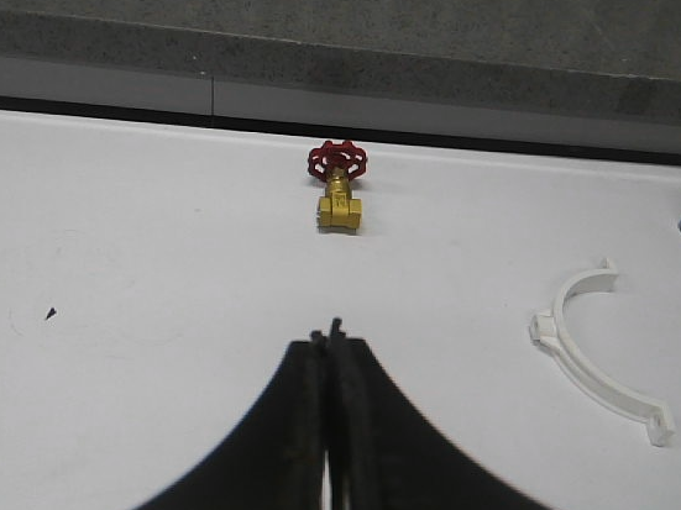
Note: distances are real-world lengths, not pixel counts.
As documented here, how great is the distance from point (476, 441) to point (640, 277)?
0.740ft

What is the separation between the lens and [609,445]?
390mm

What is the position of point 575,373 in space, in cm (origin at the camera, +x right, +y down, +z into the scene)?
(15.7, 7.9, 41.5)

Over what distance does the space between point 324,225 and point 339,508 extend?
0.41 metres

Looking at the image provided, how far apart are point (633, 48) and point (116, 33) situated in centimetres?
47.6

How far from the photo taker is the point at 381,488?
0.07 meters

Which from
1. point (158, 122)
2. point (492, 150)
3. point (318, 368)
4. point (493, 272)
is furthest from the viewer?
point (492, 150)

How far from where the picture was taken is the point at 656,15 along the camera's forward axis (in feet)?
1.96

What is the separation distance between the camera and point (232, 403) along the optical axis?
37.5 centimetres

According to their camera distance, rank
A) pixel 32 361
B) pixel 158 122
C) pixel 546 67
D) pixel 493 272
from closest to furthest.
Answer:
pixel 32 361 → pixel 493 272 → pixel 546 67 → pixel 158 122

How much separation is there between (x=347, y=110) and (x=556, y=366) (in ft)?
0.97

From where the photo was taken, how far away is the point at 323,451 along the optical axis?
4.00 inches

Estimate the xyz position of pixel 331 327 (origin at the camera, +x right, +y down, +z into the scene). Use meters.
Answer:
(-0.006, 0.049, 0.407)

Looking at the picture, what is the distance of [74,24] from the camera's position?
49.7cm

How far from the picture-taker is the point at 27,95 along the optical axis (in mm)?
551

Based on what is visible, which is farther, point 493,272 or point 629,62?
point 629,62

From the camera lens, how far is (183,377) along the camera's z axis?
1.255ft

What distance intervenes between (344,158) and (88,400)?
0.27m

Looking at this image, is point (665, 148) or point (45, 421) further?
point (665, 148)

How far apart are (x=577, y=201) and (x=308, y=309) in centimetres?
28.8

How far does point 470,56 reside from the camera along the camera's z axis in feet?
1.75

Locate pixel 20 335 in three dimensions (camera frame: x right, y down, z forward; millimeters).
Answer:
(-205, 51, 387)
